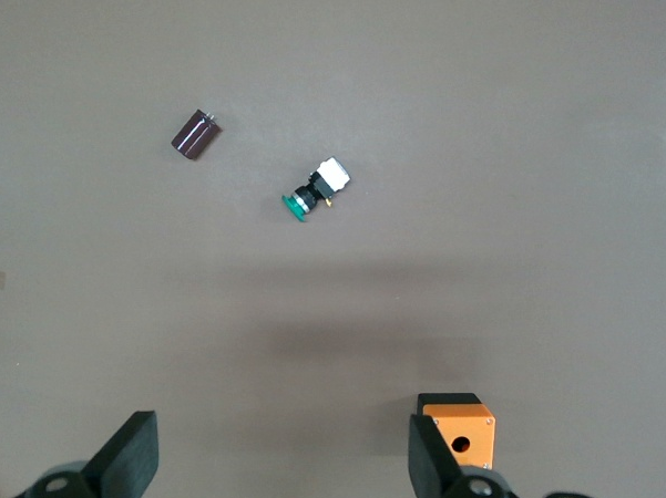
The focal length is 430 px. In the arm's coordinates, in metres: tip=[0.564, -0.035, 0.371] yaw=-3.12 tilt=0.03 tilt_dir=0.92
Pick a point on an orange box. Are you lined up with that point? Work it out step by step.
Orange box: pixel (459, 433)
Going straight down, the gripper lands at: (308, 274)
Gap right in the picture ≈ 0.175 m
Gap up in the picture ≈ -0.183 m
Picture right, in the arm's axes = (cos(yaw), sin(yaw)) = (cos(-3.12), sin(-3.12)) = (-1.000, -0.022)
Picture up, in the arm's axes = (-sin(yaw), cos(yaw)) = (0.022, -1.000)
Move = gap right * picture right + gap up * picture up = 0.175 * (-1.000, -0.022) + (-0.183) * (0.022, -1.000) = (-0.179, 0.179) m
New position = tip + move = (0.564, -0.035) + (-0.179, 0.179) = (0.385, 0.144) m
Distance to move = sqrt((-0.179)^2 + 0.179^2) = 0.253 m
Lined up (within 0.02 m)? 0.253 >= 0.02, so no
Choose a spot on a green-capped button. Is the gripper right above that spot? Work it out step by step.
Green-capped button: pixel (315, 190)
Going straight down, the gripper lands at: (308, 274)
Gap right in the picture ≈ 0.011 m
Gap up in the picture ≈ 0.102 m
Picture right, in the arm's axes = (cos(yaw), sin(yaw)) = (cos(-3.12), sin(-3.12)) = (-1.000, -0.022)
Picture up, in the arm's axes = (-sin(yaw), cos(yaw)) = (0.022, -1.000)
Move = gap right * picture right + gap up * picture up = 0.011 * (-1.000, -0.022) + 0.102 * (0.022, -1.000) = (-0.009, -0.102) m
New position = tip + move = (0.564, -0.035) + (-0.009, -0.102) = (0.555, -0.137) m
Distance to move = sqrt((-0.009)^2 + (-0.102)^2) = 0.102 m
Lined up (within 0.02 m)? 0.102 >= 0.02, so no
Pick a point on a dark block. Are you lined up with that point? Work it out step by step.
Dark block: pixel (195, 133)
Going straight down, the gripper lands at: (308, 274)
Gap right in the picture ≈ -0.123 m
Gap up in the picture ≈ 0.169 m
Picture right, in the arm's axes = (cos(yaw), sin(yaw)) = (cos(-3.12), sin(-3.12)) = (-1.000, -0.022)
Picture up, in the arm's axes = (-sin(yaw), cos(yaw)) = (0.022, -1.000)
Move = gap right * picture right + gap up * picture up = -0.123 * (-1.000, -0.022) + 0.169 * (0.022, -1.000) = (0.127, -0.166) m
New position = tip + move = (0.564, -0.035) + (0.127, -0.166) = (0.691, -0.201) m
Distance to move = sqrt(0.127^2 + (-0.166)^2) = 0.209 m
Lined up (within 0.02 m)? 0.209 >= 0.02, so no
